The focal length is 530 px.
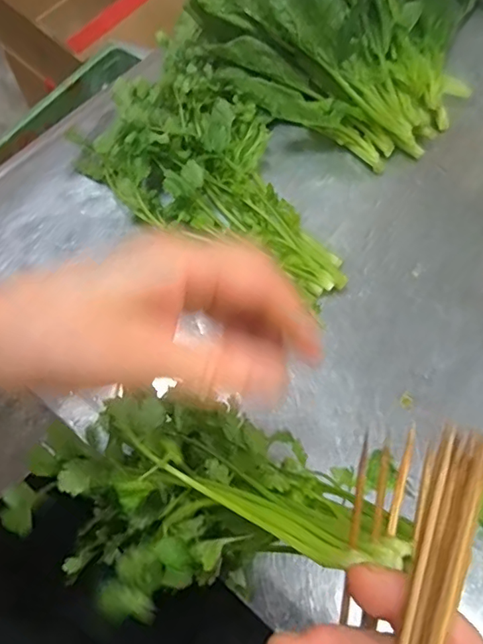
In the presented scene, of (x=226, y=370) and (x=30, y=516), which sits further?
(x=30, y=516)

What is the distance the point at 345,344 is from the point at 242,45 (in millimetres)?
281

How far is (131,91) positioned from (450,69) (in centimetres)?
31.9

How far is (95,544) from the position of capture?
0.343m

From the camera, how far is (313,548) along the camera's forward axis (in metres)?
0.210

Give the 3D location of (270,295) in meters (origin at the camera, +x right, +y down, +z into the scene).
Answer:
(0.011, -0.010, 0.209)

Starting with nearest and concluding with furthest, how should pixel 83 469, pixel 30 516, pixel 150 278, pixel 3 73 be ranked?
pixel 150 278 → pixel 83 469 → pixel 30 516 → pixel 3 73

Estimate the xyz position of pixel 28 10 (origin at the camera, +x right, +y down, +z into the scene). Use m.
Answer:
(-0.433, -0.633, 1.049)

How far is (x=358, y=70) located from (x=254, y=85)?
3.66 inches

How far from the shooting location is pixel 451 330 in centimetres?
42.9

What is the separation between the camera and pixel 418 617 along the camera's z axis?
168mm

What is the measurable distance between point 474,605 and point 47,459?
28.9 cm

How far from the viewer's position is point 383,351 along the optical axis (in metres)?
0.423

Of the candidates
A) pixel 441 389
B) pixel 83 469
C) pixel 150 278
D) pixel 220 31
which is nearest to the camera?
pixel 150 278

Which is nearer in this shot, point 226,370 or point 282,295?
point 226,370

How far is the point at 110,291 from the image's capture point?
0.181 metres

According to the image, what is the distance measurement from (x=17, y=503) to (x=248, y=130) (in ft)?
1.135

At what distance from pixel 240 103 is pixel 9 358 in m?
0.361

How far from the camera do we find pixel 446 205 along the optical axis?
0.476 meters

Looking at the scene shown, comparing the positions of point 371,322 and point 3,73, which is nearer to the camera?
point 371,322

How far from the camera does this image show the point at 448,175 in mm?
490

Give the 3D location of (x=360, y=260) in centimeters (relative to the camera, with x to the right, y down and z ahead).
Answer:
(10.1, -5.3, 44.9)

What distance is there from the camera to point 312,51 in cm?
43.5
